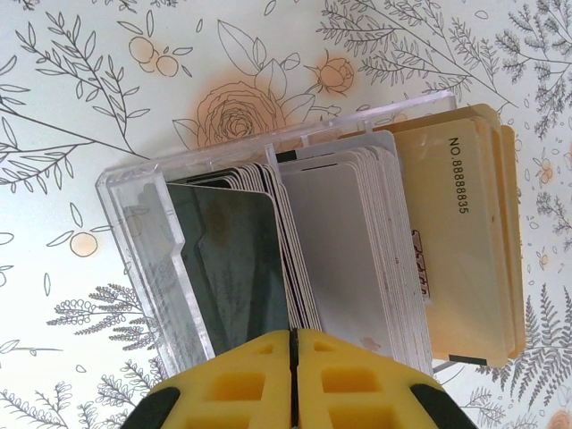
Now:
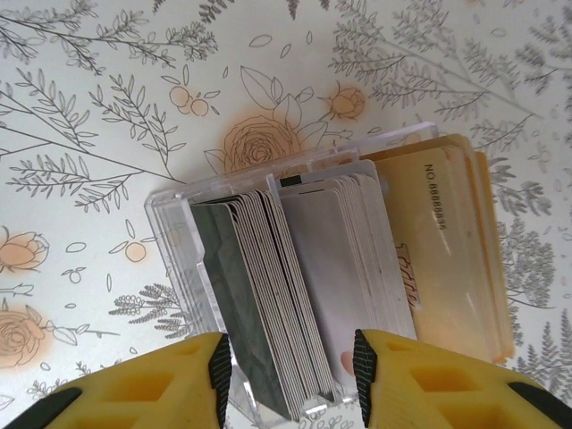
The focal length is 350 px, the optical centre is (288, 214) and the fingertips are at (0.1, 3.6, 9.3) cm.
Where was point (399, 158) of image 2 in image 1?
[419, 130]
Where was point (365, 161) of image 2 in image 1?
[381, 132]
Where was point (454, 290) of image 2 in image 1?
[471, 281]
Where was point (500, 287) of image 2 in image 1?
[517, 276]
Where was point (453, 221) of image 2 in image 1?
[478, 203]
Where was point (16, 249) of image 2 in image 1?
out of view
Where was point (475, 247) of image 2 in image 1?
[497, 232]
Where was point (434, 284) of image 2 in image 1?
[448, 276]
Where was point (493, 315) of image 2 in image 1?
[510, 306]
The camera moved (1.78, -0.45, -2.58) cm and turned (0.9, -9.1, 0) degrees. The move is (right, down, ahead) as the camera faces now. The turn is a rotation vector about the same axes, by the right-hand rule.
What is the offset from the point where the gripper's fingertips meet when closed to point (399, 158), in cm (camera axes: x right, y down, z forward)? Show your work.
In image 1: (419, 130)
Lens distortion: small
Without the rotation = (419, 130) rotated by (-0.9, 9.1, 0) degrees = (486, 130)
Shift in x = 486 - 399 = 87 px
Pixels from centre = 486 - 288 = 198 px
Depth = (focal length * move right - pixels from centre * move ahead) / shift = (350 * 1.78 - 198 * (-2.58)) / 87 = (623 - (-510.84)) / 87 = 1133.84 / 87 = 13.0 cm
Right of the camera = (x - centre x) * depth / focal length = (399 - 288) * 13.0 / 350 = 4.1 cm
Down from the camera = (y - centre y) * depth / focal length = (158 - 214) * 13.0 / 350 = -2.1 cm
Offset = (right, down, depth) - fingertips = (4.1, -2.1, 13.0) - (0.1, 3.6, 9.3) = (4.0, -5.7, 3.7) cm
Between the fingers? no
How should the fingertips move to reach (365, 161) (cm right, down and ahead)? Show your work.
In image 1: (381, 132)
Lens distortion: small
Without the rotation = (381, 132) rotated by (-0.9, 9.1, 0) degrees = (443, 133)
Shift in x = 443 - 365 = 78 px
Pixels from centre = 443 - 288 = 155 px
Depth = (focal length * move right - pixels from centre * move ahead) / shift = (350 * 1.78 - 155 * (-2.58)) / 78 = (623 - (-399.9)) / 78 = 1022.9 / 78 = 13.1 cm
Right of the camera = (x - centre x) * depth / focal length = (365 - 288) * 13.1 / 350 = 2.9 cm
Down from the camera = (y - centre y) * depth / focal length = (161 - 214) * 13.1 / 350 = -2.0 cm
Offset = (right, down, depth) - fingertips = (2.9, -2.0, 13.1) - (0.1, 3.6, 9.3) = (2.8, -5.6, 3.8) cm
Between the fingers? no
